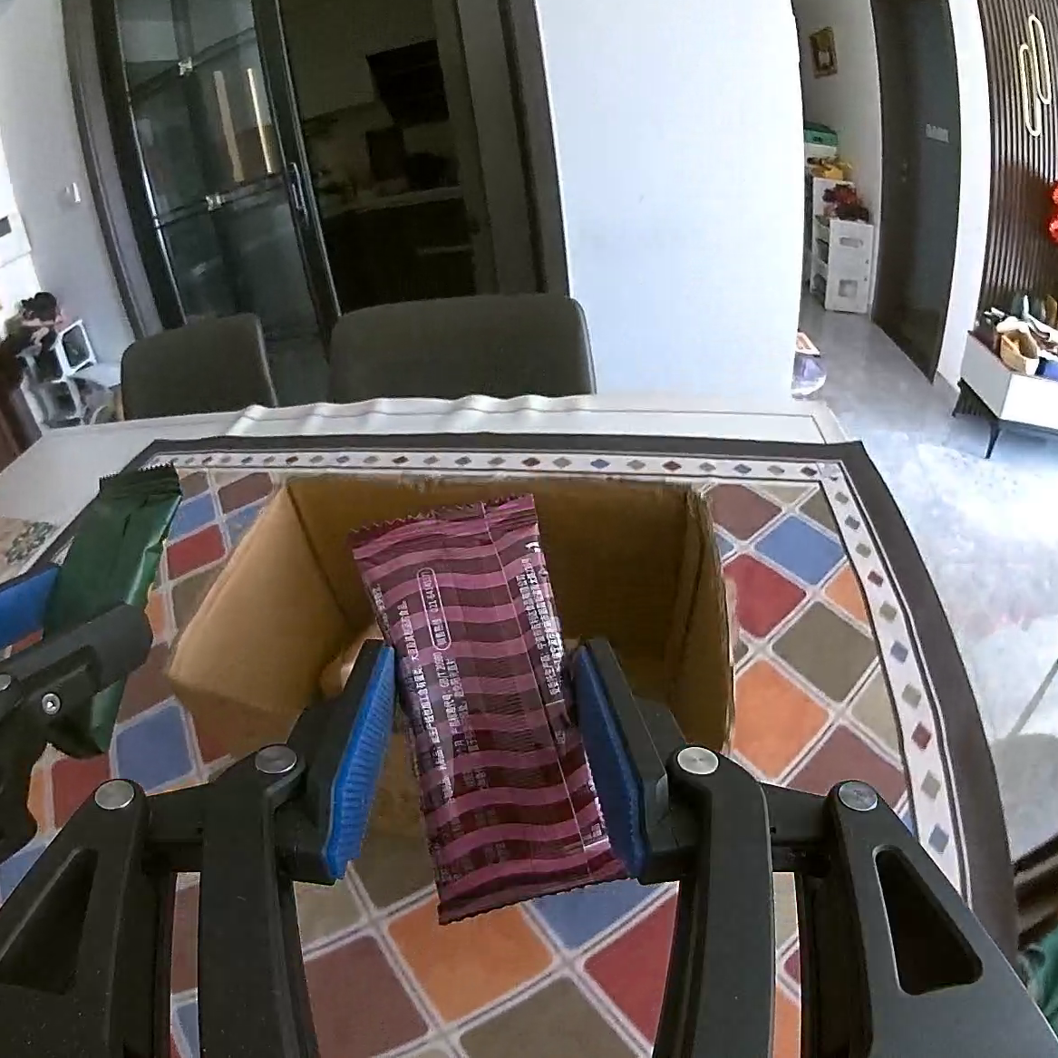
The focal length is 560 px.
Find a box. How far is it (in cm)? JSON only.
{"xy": [630, 548], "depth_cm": 29.0}
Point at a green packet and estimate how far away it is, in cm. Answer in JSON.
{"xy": [116, 548], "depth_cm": 14.0}
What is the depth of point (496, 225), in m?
1.450
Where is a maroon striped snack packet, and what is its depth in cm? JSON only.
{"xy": [459, 589], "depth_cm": 12.4}
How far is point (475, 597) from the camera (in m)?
0.123
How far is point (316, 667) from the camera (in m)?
0.345
